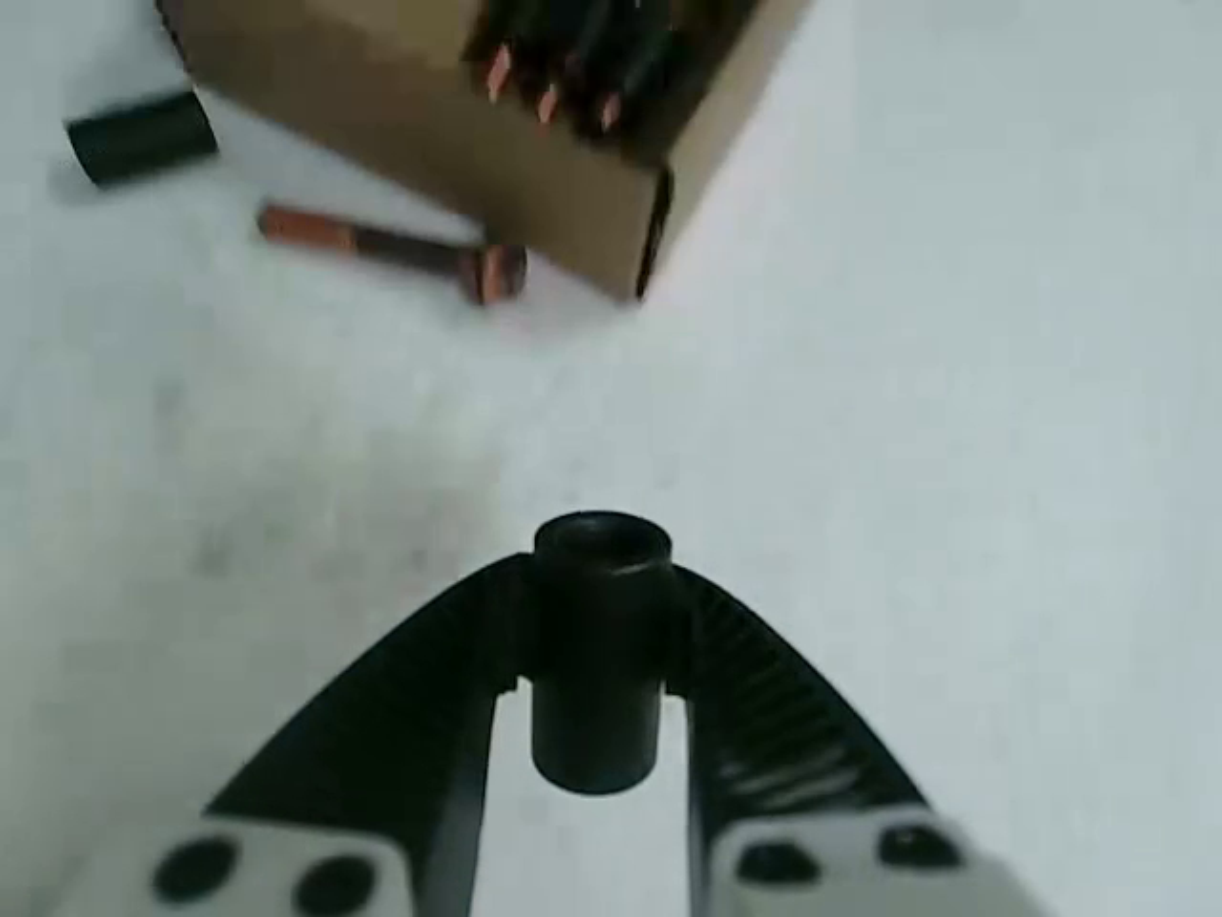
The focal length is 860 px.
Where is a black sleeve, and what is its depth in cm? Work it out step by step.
Location: (598, 711)
Edges: (607, 794), (614, 515)
Size in pixels = sqrt((614 - 607)^2 + (794 - 515)^2) = 279 px
True size ≈ 4.4 cm
Distance = focal length * true size / size in pixels = 860 * 4.4 / 279 = 13.6 cm
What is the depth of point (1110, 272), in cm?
26.8
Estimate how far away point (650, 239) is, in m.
0.223
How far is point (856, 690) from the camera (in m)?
0.215
